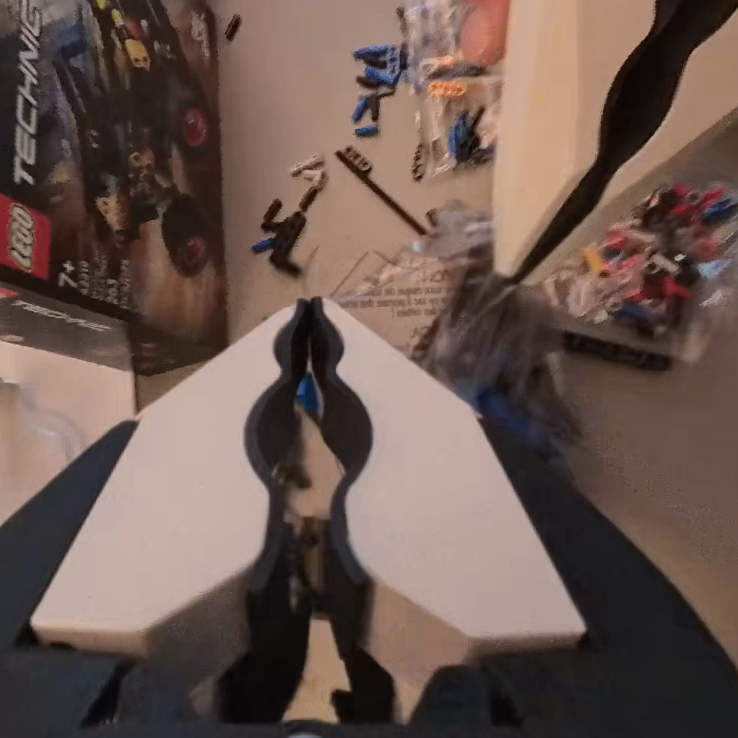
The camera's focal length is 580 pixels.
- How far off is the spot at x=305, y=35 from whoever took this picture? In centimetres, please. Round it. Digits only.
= 41
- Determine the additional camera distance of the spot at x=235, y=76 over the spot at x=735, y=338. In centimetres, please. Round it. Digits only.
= 11
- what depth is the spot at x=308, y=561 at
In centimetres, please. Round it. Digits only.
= 34
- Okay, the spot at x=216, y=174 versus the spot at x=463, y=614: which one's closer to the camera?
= spot at x=463, y=614
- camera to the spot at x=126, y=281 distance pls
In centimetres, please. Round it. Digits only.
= 29
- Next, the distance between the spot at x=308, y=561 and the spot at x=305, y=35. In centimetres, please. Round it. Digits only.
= 35
